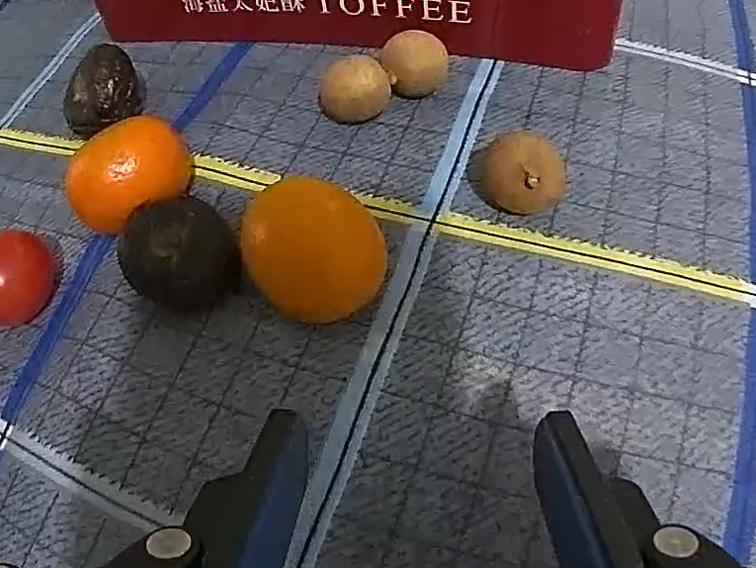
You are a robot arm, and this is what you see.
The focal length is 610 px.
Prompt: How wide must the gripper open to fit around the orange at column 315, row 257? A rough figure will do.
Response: 0.03 m

